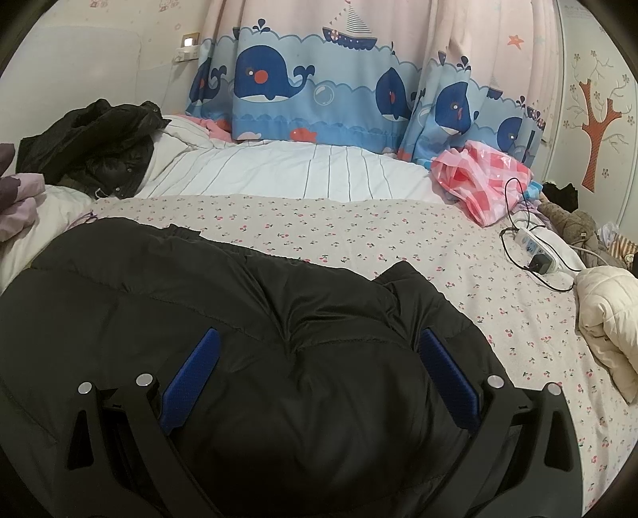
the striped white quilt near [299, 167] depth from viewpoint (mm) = 649
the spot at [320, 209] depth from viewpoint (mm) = 515
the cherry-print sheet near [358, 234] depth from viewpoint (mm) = 428
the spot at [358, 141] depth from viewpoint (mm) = 872
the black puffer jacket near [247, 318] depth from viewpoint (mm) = 155
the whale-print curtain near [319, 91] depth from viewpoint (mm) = 761
